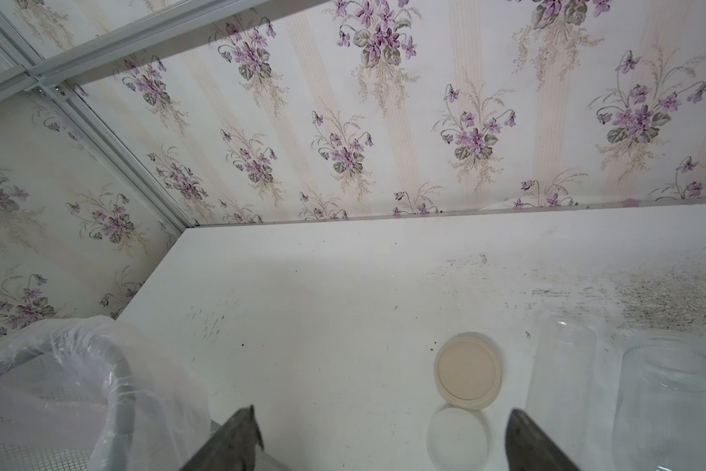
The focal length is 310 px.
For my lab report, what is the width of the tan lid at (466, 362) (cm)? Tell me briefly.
The tan lid at (466, 362) measures 8.1 cm across.
